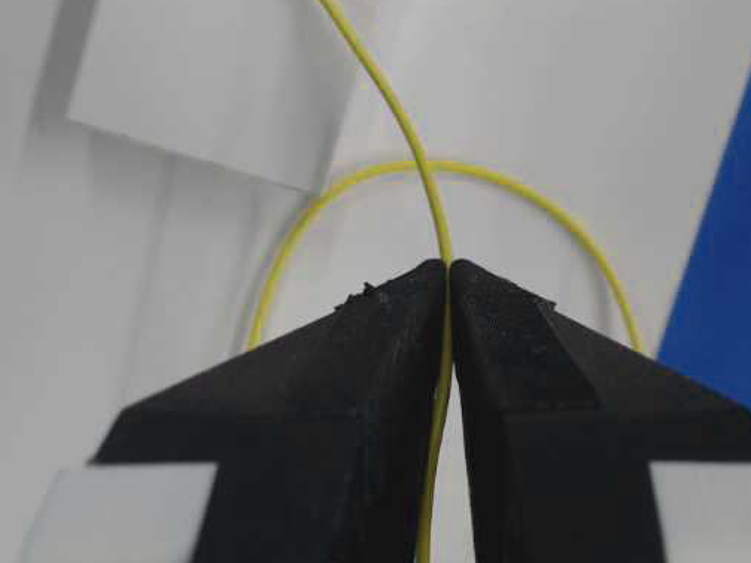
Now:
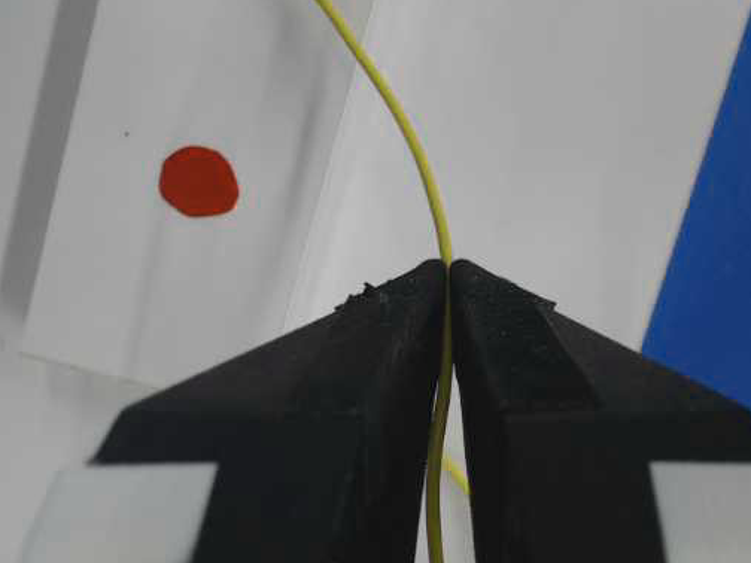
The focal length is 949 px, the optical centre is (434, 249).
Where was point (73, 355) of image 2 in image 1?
[123, 121]
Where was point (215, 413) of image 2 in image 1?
on the gripper
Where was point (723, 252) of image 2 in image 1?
out of view
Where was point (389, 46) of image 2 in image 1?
out of view
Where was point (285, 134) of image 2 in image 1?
out of view
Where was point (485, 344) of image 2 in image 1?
on the gripper
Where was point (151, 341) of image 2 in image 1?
[207, 108]
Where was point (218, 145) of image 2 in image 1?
out of view
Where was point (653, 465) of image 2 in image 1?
on the gripper
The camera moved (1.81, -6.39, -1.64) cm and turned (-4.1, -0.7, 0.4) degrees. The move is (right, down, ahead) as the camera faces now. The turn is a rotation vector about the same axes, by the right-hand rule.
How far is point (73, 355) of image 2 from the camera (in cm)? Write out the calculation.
Match in image 1: (123, 121)
Lens distortion: small
Without the rotation = (123, 121) rotated by (4.1, 0.7, -0.4) degrees = (131, 54)
Shift in y = 54 - 355 = -301 px
Pixels from centre = 54 - 249 = -195 px
Depth = (focal length * move down - pixels from centre * move ahead) / shift = (949 * (-6.39) - (-195) * (-1.64)) / (-301) = (-6064.11 - 319.8) / (-301) = -6383.91 / (-301) = 21.2 cm
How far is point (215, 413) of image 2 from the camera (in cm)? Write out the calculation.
Match in image 1: it moves with the camera, so can't triangulate
Depth by eye ≈ 7.6 cm
